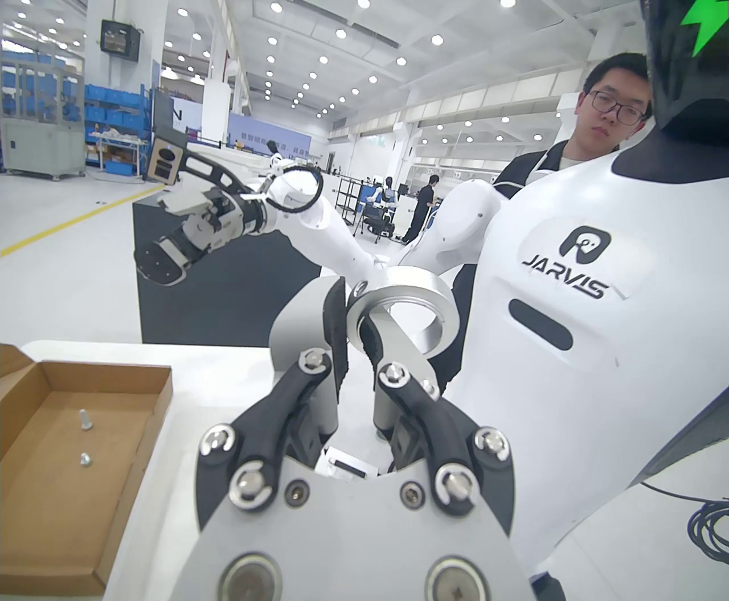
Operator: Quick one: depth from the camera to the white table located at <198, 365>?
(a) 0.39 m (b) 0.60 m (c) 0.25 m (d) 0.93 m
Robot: b
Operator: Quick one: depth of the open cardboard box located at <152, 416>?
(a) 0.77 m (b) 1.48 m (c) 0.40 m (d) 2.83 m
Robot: c
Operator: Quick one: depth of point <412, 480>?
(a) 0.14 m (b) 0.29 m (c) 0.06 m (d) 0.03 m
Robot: c
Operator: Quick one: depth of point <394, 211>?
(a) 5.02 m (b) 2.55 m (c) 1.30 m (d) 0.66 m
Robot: a
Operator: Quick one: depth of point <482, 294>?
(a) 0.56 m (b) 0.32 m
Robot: b
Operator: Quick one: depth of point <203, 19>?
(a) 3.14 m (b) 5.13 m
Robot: b
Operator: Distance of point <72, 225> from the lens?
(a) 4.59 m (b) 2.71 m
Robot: b
